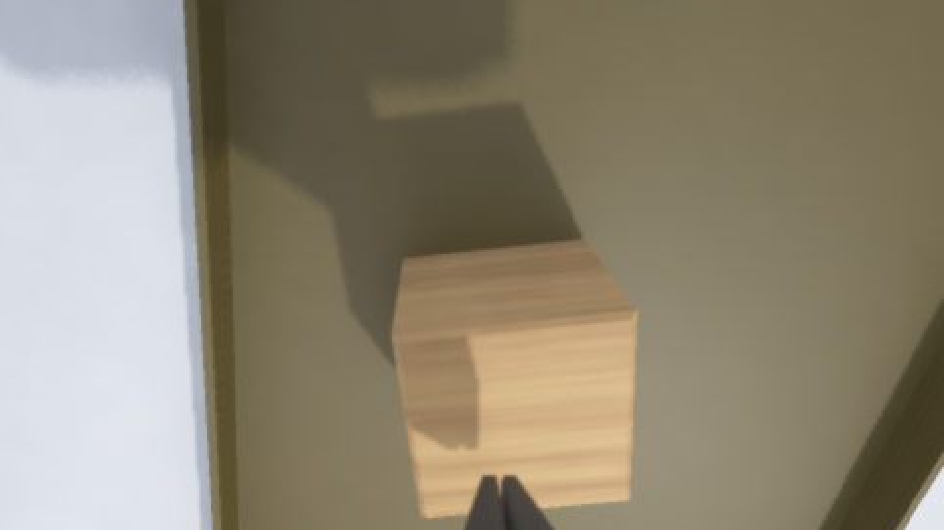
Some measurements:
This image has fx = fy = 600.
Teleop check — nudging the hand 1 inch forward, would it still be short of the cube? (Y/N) N
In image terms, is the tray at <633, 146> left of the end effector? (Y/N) N
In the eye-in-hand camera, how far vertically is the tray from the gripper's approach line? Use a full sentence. In the end effector frame, the vertical misalignment between the approach axis and the tray is 2.2 inches up.
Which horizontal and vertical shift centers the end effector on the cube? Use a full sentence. The gripper is lined up with the cube once it moves 0.1 inches right and 0.8 inches up.
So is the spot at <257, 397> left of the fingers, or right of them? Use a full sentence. Aligning the TCP with the spot at <257, 397> requires a shift to the left.
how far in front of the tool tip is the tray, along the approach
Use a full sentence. Along the gripper's pointing direction, the tray lies ahead of the fingertips by 2.4 inches.
